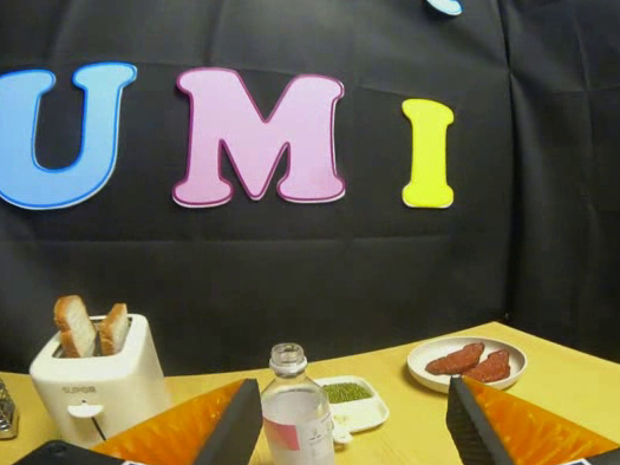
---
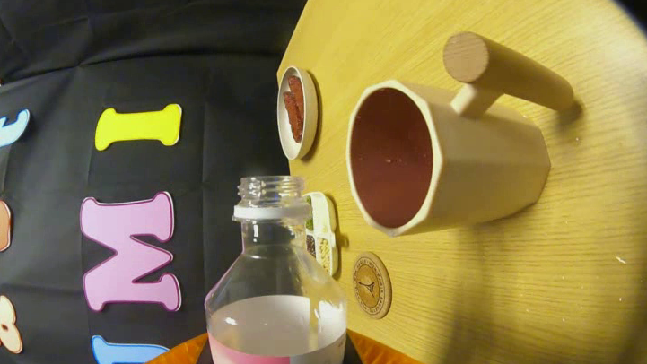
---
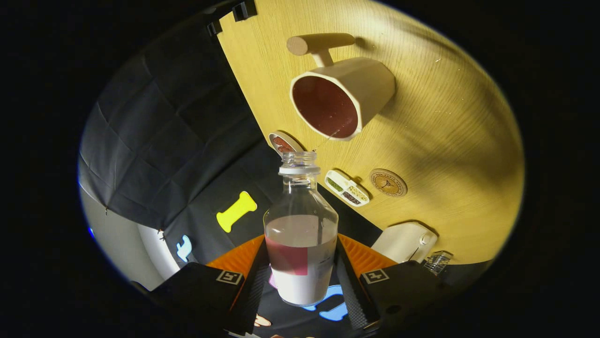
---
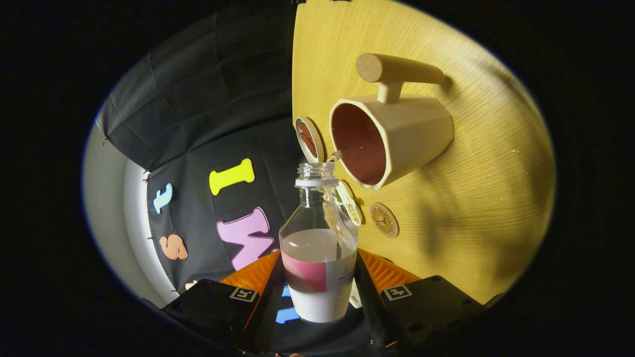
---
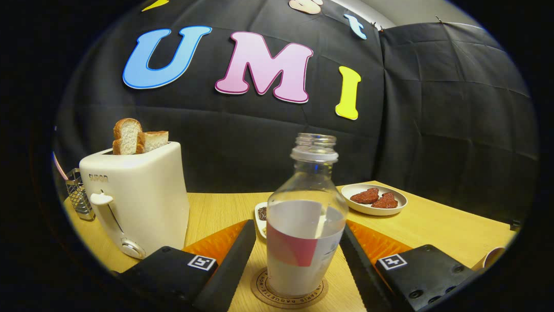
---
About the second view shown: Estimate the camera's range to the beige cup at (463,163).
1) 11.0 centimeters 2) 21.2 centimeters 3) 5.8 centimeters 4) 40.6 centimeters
1

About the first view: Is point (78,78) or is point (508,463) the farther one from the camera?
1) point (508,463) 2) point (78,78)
2

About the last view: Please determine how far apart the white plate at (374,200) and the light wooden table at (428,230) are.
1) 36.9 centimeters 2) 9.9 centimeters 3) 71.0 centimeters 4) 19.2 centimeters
4

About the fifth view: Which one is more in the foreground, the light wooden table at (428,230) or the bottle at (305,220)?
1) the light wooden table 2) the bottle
2

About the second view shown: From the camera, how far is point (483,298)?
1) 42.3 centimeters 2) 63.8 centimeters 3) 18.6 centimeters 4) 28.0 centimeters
3

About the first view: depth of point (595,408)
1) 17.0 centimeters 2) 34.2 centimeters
2

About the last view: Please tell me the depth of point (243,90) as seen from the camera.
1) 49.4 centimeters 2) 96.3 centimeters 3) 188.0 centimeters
1

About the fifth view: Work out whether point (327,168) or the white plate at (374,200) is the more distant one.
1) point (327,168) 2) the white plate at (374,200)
2

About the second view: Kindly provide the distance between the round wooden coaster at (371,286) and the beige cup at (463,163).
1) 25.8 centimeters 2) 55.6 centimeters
1

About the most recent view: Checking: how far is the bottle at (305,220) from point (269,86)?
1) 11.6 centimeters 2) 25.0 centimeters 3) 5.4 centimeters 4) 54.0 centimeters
4

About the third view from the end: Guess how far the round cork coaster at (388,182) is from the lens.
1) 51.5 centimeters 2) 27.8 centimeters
2

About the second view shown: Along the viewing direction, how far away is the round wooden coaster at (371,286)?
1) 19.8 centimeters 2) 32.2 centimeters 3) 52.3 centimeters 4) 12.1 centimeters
2

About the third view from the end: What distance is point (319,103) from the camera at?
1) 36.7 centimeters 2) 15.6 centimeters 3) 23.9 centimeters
2

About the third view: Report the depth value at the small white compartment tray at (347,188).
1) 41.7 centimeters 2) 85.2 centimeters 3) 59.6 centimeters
1

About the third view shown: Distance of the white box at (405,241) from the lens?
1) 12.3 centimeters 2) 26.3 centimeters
2

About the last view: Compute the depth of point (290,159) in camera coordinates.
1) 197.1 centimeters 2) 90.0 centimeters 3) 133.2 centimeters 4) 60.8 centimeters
4

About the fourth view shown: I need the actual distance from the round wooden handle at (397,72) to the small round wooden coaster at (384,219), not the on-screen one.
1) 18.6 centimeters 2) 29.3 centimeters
2

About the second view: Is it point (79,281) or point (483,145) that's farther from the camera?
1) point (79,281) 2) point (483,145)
1

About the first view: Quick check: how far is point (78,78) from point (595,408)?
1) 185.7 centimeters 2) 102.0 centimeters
2

